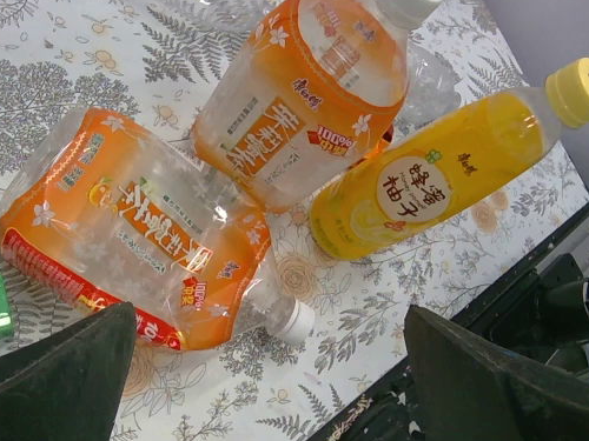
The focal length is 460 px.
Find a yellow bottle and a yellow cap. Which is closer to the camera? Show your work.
Yellow bottle: at (408, 188), depth ≈ 29.7 cm
Yellow cap: at (581, 88), depth ≈ 21.6 cm
Depths: 21.6 < 29.7
Closer: yellow cap
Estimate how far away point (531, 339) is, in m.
0.48
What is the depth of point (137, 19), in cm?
36.6
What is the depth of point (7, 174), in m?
0.29
